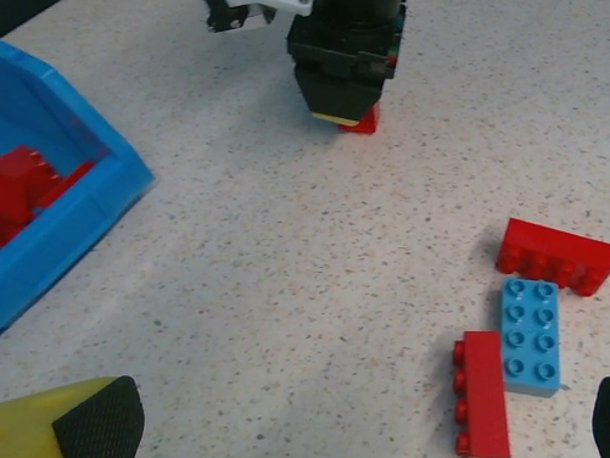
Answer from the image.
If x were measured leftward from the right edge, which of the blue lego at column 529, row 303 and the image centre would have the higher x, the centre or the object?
the centre

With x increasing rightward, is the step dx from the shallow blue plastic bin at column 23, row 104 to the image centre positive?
yes

